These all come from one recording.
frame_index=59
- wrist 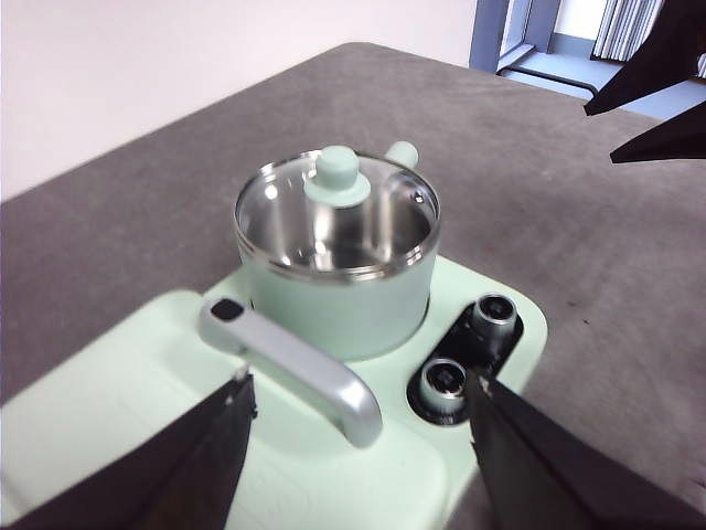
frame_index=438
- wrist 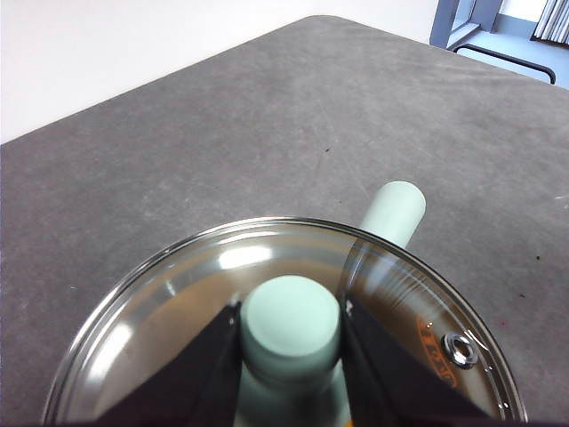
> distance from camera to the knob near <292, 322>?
Roughly 11.0 cm
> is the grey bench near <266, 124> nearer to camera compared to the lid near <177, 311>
No
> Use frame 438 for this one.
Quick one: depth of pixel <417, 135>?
Roughly 51.2 cm
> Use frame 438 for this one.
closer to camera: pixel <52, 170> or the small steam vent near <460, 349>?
The small steam vent near <460, 349>
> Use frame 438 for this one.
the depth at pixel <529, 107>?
Roughly 57.1 cm
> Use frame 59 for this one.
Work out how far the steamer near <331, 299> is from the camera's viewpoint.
Roughly 33.7 cm
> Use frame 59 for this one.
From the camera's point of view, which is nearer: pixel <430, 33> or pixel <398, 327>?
Pixel <398, 327>
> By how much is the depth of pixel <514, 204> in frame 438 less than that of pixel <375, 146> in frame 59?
31.9 cm
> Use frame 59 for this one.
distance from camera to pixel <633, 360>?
Roughly 45.8 cm
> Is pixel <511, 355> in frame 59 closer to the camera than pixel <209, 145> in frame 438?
Yes
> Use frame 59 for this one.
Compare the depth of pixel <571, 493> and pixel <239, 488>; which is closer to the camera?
Pixel <571, 493>
